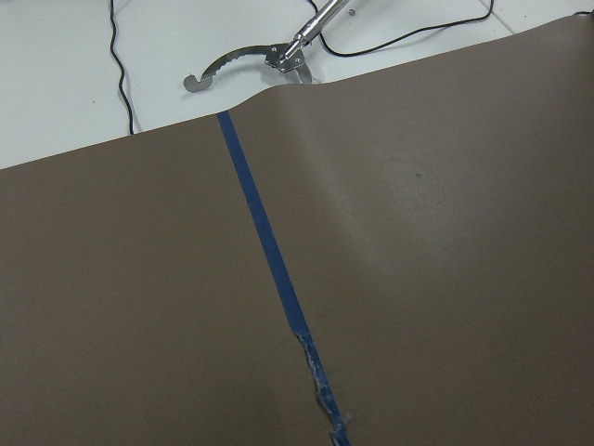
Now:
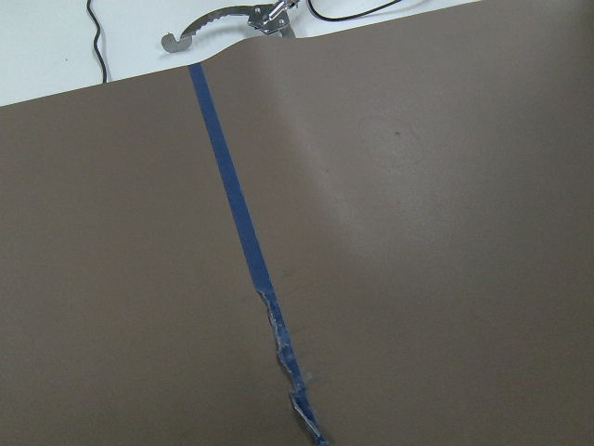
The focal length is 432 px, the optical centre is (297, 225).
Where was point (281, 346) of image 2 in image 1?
[320, 387]
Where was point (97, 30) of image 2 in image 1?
[122, 72]
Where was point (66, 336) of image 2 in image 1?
[118, 382]
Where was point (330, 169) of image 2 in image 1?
[357, 212]
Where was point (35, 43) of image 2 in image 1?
[63, 87]
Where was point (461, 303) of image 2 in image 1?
[488, 341]
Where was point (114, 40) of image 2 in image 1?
[138, 81]
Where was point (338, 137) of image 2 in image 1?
[362, 180]
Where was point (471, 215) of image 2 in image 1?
[492, 254]
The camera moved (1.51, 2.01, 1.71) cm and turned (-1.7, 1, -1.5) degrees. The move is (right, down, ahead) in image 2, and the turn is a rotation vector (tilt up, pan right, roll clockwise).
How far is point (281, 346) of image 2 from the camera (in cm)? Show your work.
Match in image 1: (320, 387)
Lens distortion: small
With the camera's turn undone = (320, 387) rotated by (1.7, -1, 1.5) degrees = (308, 373)
Shift in x = 308 - 281 = 27 px
Pixels from centre = 308 - 297 = 11 px
Depth = (focal length × move right - pixels from centre × move ahead) / shift = (432 × 1.51 - 11 × 1.71) / 27 = (652.32 - 18.81) / 27 = 633.51 / 27 = 23.5 cm
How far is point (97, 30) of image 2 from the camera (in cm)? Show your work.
Match in image 1: (122, 72)
Lens distortion: small
With the camera's turn undone = (122, 72) rotated by (1.7, -1, 1.5) degrees = (115, 52)
Shift in y = 52 - 30 = 22 px
Pixels from centre = 52 - 225 = -173 px
Depth = (focal length × move down - pixels from centre × move ahead) / shift = (432 × 2.01 - (-173) × 1.71) / 22 = (868.32 - (-295.83)) / 22 = 1164.15 / 22 = 52.9 cm
